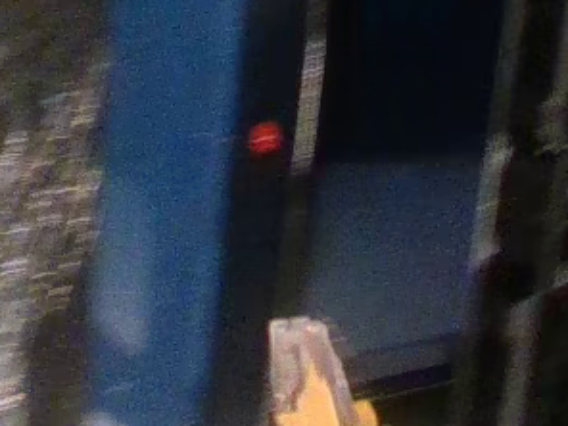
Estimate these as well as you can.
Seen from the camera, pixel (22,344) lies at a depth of three hundred sixty-five millimetres.
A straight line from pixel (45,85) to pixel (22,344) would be eighty millimetres long.
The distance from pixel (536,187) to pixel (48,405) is one hundred seventy-two millimetres.
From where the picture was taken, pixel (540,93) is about three hundred six millimetres away.
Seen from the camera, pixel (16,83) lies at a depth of three hundred forty-two millimetres.
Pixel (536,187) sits three hundred nine millimetres from the camera.
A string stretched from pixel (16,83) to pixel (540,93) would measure one hundred forty-nine millimetres.
